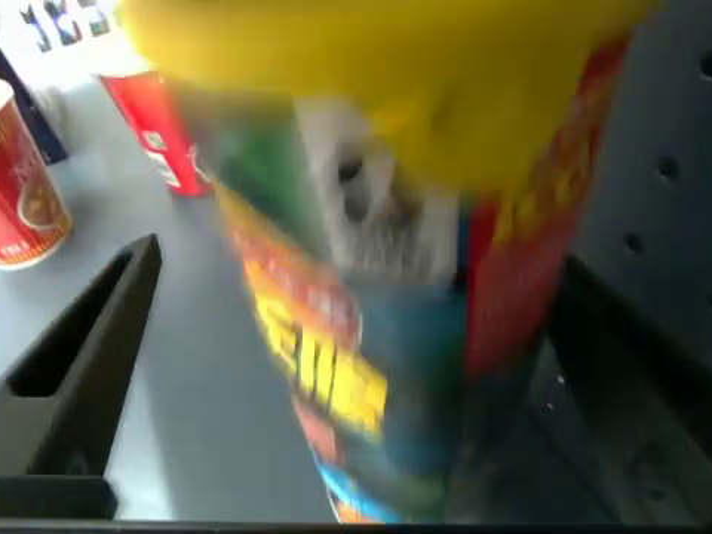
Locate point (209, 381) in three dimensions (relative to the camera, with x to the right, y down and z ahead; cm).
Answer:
(-8.5, 6.7, 27.6)

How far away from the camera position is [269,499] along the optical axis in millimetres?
228

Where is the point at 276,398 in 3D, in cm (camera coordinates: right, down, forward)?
(-4.3, 7.2, 26.4)

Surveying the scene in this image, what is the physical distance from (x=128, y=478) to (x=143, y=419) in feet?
0.11

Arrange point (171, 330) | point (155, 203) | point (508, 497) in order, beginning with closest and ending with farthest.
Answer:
point (508, 497), point (171, 330), point (155, 203)

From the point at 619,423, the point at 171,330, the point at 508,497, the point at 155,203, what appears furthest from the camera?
the point at 155,203

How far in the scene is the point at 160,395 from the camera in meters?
0.27

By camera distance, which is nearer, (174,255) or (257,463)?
(257,463)

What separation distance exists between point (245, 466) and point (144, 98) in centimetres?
23.8

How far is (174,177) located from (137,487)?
0.743 feet

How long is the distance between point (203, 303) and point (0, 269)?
0.609ft

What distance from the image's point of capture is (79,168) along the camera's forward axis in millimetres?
441

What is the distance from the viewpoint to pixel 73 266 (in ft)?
1.17

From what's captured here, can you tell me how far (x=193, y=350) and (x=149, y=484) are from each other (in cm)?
8.0

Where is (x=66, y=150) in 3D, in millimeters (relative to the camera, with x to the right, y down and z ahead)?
(-289, -117, 461)

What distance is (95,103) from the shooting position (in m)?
0.52

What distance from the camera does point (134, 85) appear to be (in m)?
0.30

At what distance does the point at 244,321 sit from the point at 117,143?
27.8cm

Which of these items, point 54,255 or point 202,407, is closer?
point 202,407

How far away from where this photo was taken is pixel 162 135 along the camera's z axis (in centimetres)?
33.3

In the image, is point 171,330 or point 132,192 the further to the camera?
point 132,192

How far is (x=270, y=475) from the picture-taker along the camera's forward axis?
0.24 m

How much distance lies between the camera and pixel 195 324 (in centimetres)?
30.7
